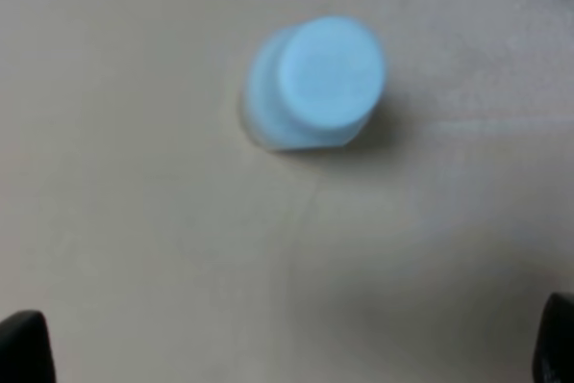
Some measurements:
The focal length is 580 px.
Based on this wrist cam shot, is the cap near [329, 69] left of where the TCP is now?
A: No
B: Yes
A: No
What's the approach-axis offset to the cap near [329, 69] from the fingertips?
A: 4 inches
B: 18 inches
C: 6 inches
D: 11 inches
A: 4 inches
